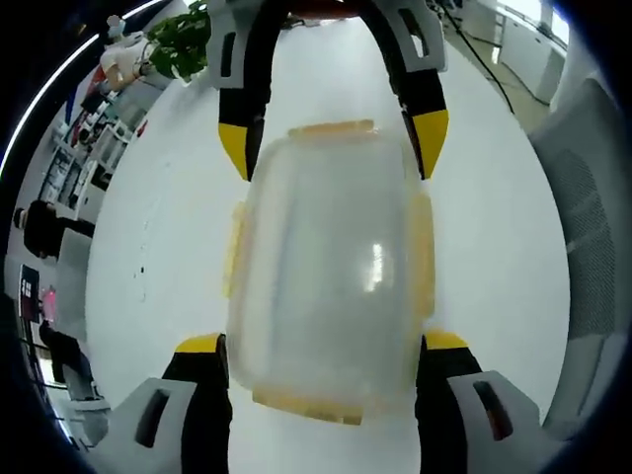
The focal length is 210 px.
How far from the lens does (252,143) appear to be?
0.12 meters

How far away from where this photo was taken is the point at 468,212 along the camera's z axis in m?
0.16

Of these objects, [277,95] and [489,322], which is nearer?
[489,322]

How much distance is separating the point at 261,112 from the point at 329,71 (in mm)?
260

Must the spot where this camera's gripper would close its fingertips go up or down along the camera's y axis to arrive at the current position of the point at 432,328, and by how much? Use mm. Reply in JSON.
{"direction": "down", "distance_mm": 21}

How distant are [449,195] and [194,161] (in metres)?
0.35

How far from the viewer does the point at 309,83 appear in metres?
0.27

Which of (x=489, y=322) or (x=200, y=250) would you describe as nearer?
(x=489, y=322)

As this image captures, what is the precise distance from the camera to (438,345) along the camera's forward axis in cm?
7.7

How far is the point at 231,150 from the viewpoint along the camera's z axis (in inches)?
4.58

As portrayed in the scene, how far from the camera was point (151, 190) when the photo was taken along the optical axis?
305 mm

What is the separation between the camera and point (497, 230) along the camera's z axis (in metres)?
0.14

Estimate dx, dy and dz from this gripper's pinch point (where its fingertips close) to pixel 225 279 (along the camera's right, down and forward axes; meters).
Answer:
(-0.097, -0.007, 0.074)

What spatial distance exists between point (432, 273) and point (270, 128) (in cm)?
25.5

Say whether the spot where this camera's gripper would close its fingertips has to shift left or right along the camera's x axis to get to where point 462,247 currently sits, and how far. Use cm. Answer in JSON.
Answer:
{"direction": "right", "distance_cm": 12.3}

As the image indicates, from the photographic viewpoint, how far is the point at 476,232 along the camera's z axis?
14.9 centimetres

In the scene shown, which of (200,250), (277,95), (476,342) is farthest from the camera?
(277,95)

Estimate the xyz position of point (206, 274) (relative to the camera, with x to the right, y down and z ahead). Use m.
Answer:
(-0.128, 0.040, 0.207)

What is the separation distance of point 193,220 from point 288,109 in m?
0.20

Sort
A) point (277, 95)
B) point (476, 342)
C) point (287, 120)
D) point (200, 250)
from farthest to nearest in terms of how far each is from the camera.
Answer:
point (277, 95) > point (287, 120) > point (200, 250) > point (476, 342)

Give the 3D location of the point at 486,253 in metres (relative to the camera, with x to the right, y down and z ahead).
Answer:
(0.144, 0.013, 0.142)

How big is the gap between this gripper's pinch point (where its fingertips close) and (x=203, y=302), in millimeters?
149

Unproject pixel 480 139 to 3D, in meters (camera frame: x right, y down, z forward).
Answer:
(0.184, -0.114, 0.170)

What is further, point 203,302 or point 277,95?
point 277,95

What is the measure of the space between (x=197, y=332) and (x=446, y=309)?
252 mm

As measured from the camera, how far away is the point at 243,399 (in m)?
0.16

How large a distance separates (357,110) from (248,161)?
0.17 meters
